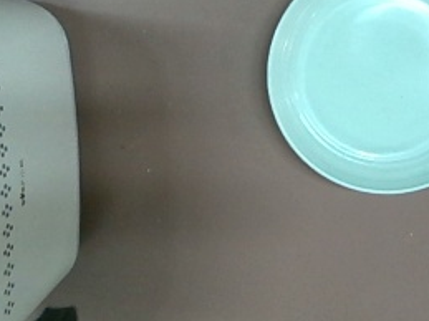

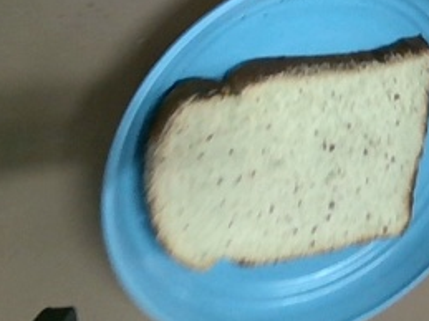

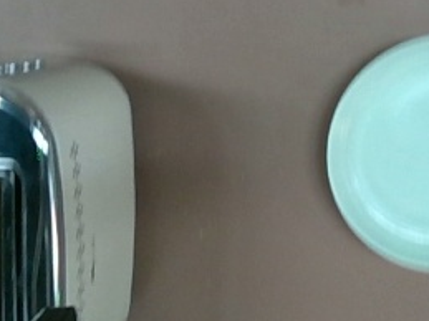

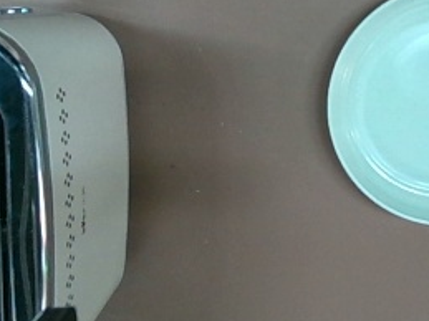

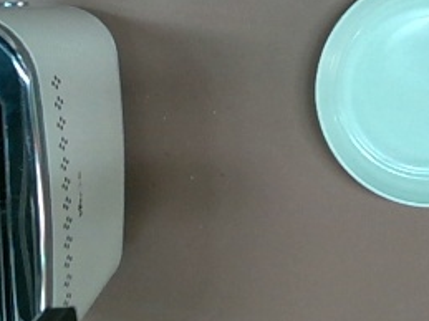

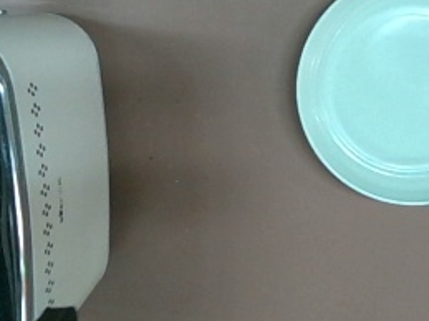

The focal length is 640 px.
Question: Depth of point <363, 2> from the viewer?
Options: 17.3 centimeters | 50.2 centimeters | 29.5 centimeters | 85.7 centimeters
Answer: 50.2 centimeters

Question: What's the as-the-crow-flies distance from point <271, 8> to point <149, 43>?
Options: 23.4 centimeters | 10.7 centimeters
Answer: 10.7 centimeters

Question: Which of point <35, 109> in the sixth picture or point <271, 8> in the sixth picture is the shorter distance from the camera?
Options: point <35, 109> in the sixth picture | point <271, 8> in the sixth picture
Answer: point <35, 109> in the sixth picture

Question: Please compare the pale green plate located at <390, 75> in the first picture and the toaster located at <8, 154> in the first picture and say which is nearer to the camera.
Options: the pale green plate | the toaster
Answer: the toaster

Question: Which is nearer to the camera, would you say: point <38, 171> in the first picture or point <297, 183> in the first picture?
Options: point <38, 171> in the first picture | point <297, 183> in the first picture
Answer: point <38, 171> in the first picture

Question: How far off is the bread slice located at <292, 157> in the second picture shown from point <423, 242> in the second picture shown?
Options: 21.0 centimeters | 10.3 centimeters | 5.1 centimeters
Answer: 10.3 centimeters

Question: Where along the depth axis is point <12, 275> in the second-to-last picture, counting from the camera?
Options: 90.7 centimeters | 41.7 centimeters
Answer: 41.7 centimeters

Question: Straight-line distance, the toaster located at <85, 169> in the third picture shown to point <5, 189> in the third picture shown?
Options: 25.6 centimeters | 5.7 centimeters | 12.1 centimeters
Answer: 5.7 centimeters

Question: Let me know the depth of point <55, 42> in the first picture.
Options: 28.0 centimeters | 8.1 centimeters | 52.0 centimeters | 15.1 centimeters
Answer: 52.0 centimeters

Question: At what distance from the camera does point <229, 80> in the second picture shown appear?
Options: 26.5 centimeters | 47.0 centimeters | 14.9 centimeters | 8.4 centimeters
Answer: 26.5 centimeters

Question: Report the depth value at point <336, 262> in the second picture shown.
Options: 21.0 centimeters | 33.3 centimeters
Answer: 33.3 centimeters

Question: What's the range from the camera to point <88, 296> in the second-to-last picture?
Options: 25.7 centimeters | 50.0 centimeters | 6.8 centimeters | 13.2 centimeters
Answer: 50.0 centimeters

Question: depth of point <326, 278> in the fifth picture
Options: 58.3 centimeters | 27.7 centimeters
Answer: 58.3 centimeters

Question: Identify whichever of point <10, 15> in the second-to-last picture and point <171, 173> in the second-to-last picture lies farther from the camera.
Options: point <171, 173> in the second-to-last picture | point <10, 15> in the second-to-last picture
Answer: point <171, 173> in the second-to-last picture

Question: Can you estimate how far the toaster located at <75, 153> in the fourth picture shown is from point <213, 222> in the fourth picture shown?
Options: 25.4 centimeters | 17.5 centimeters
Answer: 17.5 centimeters

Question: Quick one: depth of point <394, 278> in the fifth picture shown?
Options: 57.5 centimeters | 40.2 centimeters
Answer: 57.5 centimeters

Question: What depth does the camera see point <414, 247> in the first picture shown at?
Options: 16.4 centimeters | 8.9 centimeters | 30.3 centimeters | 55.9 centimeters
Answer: 55.9 centimeters

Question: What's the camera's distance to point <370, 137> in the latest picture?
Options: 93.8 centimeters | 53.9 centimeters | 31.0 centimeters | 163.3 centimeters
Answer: 53.9 centimeters

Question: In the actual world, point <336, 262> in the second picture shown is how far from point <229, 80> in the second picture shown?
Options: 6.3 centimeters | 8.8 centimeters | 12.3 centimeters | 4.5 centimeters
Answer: 12.3 centimeters

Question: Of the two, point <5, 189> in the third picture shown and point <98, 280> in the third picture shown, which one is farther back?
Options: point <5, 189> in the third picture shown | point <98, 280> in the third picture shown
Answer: point <98, 280> in the third picture shown

